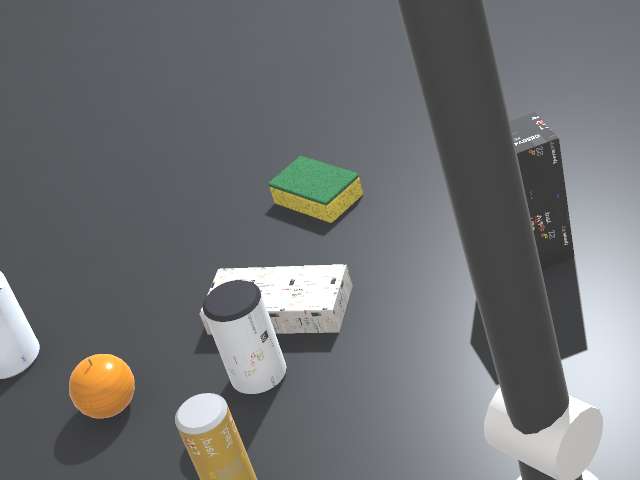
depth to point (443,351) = 133 cm
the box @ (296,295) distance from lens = 141 cm
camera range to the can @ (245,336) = 129 cm
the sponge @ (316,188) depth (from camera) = 157 cm
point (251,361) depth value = 131 cm
